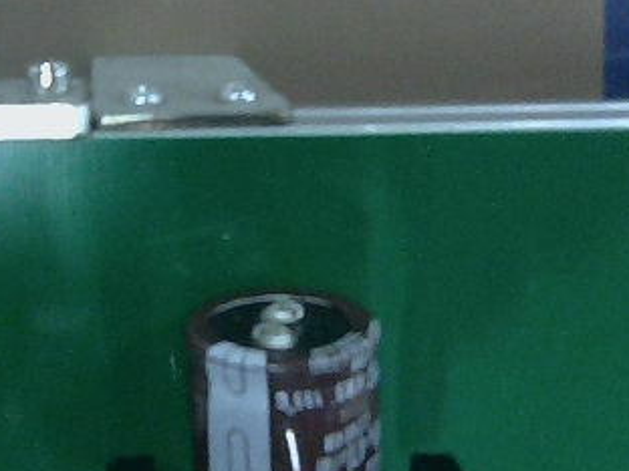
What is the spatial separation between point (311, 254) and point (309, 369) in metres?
0.032

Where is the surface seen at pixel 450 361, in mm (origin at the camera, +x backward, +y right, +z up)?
(-173, 24, -22)

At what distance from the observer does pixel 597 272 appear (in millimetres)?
174

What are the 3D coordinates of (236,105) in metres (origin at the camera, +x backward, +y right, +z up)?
(-0.153, -0.013, 0.022)

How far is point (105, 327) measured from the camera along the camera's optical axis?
156 mm

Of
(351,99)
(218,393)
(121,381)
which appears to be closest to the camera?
(218,393)

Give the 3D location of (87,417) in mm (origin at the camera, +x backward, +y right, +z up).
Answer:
(-160, -39, -32)

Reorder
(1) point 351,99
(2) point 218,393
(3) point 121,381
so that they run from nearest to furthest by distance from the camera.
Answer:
1. (2) point 218,393
2. (3) point 121,381
3. (1) point 351,99

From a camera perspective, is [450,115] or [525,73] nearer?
[450,115]

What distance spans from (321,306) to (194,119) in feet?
0.120

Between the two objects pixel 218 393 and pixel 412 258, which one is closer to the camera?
pixel 218 393

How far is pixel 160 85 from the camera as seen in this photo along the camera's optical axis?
163mm

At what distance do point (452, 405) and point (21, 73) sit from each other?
0.387 feet

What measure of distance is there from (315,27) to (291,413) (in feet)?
0.364

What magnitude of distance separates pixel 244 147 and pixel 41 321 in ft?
0.147

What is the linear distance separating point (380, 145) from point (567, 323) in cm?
4.9

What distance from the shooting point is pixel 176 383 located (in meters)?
0.162

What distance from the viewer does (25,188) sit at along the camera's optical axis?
14.6 centimetres

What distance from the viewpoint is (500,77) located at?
23.0 centimetres

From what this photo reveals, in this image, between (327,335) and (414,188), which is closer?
(327,335)

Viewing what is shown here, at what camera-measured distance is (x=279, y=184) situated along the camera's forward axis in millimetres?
156

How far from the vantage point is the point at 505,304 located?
0.564 ft

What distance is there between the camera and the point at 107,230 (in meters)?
0.152
